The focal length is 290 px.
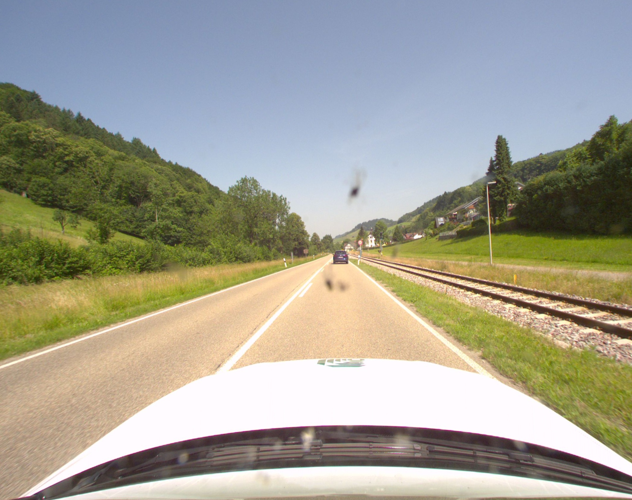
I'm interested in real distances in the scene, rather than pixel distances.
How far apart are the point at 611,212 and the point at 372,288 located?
1419 inches

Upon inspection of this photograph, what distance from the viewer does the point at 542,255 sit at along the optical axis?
27304 millimetres

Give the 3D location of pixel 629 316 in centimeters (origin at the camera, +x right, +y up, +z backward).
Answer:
(721, -152, -618)

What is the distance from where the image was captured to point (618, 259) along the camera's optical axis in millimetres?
18931

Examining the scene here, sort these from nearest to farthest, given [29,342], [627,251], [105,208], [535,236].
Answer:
[29,342] < [627,251] < [535,236] < [105,208]

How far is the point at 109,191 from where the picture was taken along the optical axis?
45.1 m

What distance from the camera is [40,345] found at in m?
5.47

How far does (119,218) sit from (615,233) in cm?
6142

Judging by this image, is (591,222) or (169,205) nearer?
(591,222)

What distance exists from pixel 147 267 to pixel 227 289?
22.5m

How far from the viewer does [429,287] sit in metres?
12.6

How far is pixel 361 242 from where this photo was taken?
124 ft

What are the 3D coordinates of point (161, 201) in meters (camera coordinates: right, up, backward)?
(-28.13, 8.77, -55.83)

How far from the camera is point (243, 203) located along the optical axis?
56.2 metres

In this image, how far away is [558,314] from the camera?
6516 mm

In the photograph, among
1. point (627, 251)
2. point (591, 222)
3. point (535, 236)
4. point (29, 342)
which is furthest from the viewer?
point (535, 236)

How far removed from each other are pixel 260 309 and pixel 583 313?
848 centimetres

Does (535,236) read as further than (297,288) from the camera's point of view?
Yes

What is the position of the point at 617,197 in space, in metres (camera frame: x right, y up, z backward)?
(33.18, 5.65, -29.55)

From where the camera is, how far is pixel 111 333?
6227 mm

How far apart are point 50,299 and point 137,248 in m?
25.4

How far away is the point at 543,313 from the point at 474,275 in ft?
37.5

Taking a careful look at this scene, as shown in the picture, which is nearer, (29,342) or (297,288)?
(29,342)
